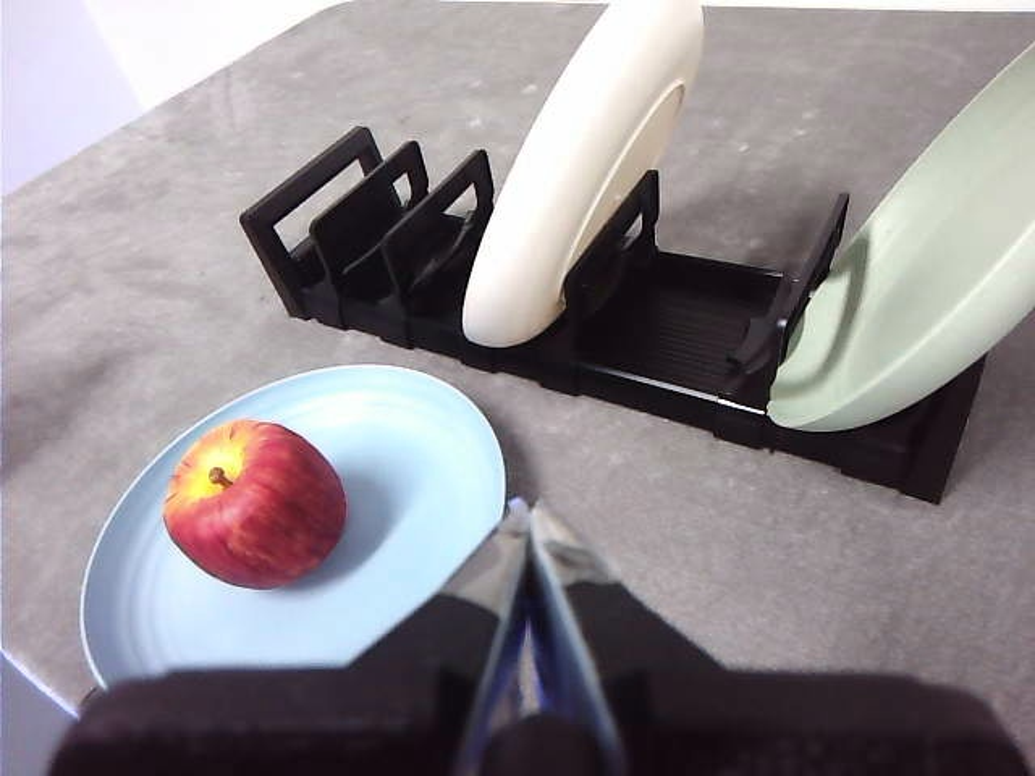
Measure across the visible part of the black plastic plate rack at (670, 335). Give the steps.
Real span ≈ 12.5 cm
Opposite edges: (582, 393), (646, 173)
Span in pixels = sqrt((646 - 582)^2 + (393 - 173)^2) = 229 px
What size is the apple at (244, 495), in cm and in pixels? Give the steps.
Real span ≈ 7.7 cm
Opposite edges: (193, 444), (316, 567)
Span in pixels = sqrt((316 - 193)^2 + (567 - 444)^2) = 174 px
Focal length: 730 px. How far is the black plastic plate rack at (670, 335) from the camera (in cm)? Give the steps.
Distance from the camera = focal length * real span / span in pixels = 730 * 12.5 / 229 = 39.8 cm
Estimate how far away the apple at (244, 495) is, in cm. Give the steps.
Distance from the camera = focal length * real span / span in pixels = 730 * 7.7 / 174 = 32.3 cm
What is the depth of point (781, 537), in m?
0.32
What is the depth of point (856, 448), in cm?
32.2
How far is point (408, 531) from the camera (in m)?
0.35
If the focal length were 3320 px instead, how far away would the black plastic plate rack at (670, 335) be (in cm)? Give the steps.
Distance from the camera = focal length * real span / span in pixels = 3320 * 12.5 / 229 = 181.2 cm
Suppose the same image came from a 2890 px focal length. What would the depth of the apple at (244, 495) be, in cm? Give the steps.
Distance from the camera = focal length * real span / span in pixels = 2890 * 7.7 / 174 = 127.9 cm
